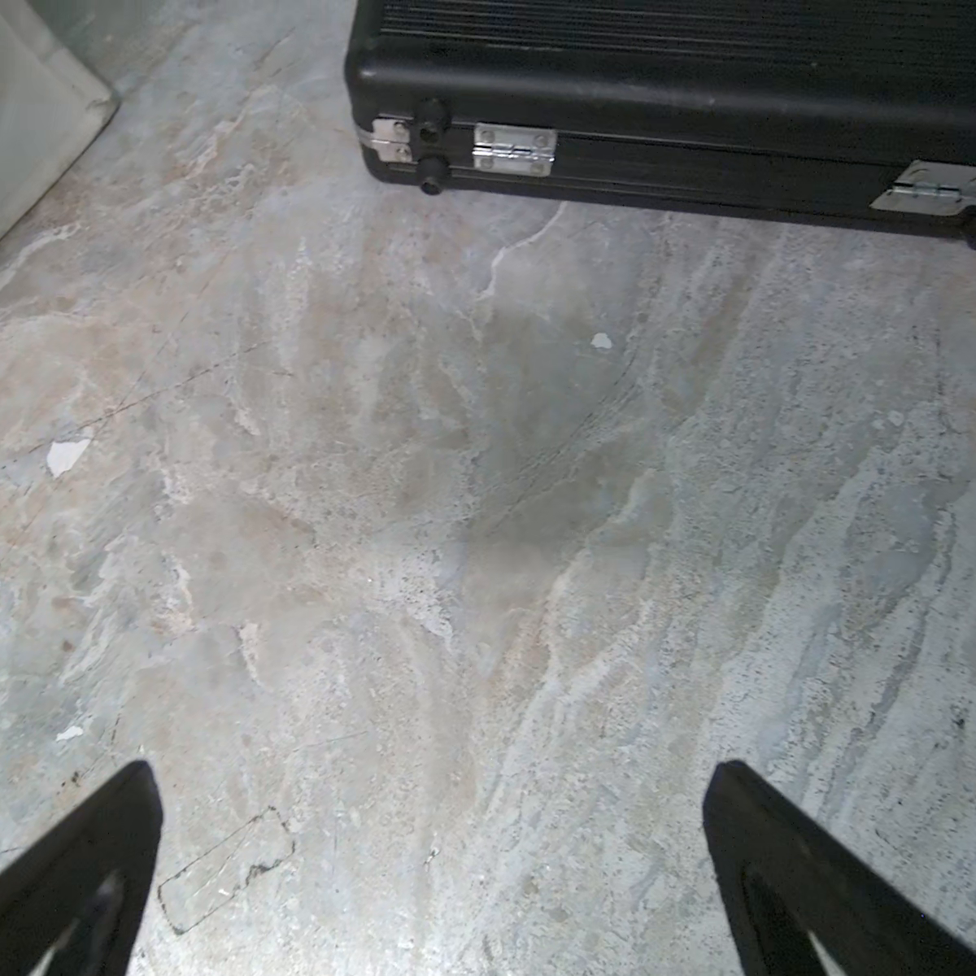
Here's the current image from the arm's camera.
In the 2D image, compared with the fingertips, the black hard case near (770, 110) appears higher.
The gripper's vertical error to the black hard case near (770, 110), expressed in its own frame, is 11 centimeters up.
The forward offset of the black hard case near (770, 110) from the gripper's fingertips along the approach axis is 17 centimeters.
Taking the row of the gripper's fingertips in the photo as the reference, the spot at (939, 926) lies below it.
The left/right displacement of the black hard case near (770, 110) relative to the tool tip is 12 centimeters to the right.
